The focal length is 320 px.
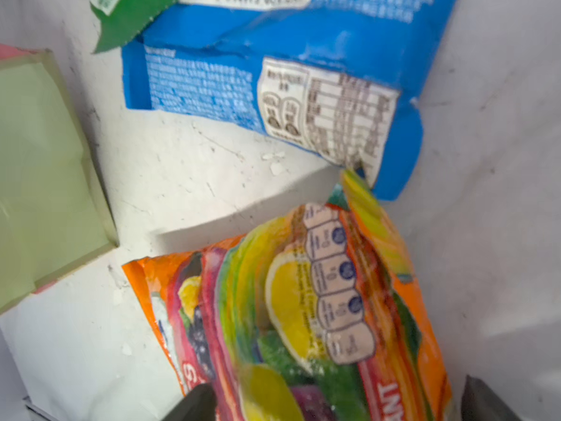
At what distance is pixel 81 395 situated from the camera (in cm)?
39.0

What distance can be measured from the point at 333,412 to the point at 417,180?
0.061m

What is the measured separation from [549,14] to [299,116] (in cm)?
6.1

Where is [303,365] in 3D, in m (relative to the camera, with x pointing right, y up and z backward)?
(0.006, -0.035, -0.078)

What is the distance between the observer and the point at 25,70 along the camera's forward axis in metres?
0.178

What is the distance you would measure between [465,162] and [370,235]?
0.106ft

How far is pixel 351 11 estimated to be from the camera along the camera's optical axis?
7.4cm

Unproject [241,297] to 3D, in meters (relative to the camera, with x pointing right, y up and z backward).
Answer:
(-0.010, -0.023, -0.093)

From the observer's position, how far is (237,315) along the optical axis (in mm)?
93

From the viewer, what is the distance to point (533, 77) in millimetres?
64

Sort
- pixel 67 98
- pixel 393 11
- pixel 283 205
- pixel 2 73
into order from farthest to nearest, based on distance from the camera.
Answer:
pixel 67 98 → pixel 2 73 → pixel 283 205 → pixel 393 11

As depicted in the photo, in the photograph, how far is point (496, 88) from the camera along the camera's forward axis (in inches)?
2.72

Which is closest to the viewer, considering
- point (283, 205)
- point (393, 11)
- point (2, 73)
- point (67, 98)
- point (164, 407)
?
point (393, 11)

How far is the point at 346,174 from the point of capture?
81mm

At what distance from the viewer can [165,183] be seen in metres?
0.173

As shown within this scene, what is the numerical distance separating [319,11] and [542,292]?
0.287 feet

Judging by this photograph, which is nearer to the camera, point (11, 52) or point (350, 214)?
point (350, 214)

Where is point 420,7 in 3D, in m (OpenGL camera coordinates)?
(0.031, 0.042, -0.067)

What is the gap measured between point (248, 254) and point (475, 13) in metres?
0.083

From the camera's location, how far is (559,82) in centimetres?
6.1

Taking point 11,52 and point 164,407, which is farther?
point 164,407

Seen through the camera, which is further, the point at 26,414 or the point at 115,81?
the point at 26,414

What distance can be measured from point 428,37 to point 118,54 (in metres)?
0.152
